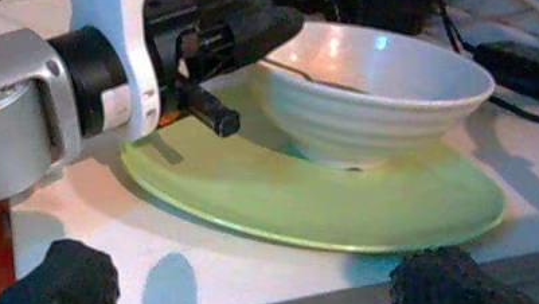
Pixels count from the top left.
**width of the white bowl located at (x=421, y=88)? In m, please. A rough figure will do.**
0.12 m

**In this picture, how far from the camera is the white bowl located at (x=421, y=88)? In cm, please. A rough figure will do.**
36 cm

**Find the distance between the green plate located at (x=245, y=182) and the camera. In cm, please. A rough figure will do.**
32 cm

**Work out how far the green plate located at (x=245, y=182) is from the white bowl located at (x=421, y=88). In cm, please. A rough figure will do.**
14 cm

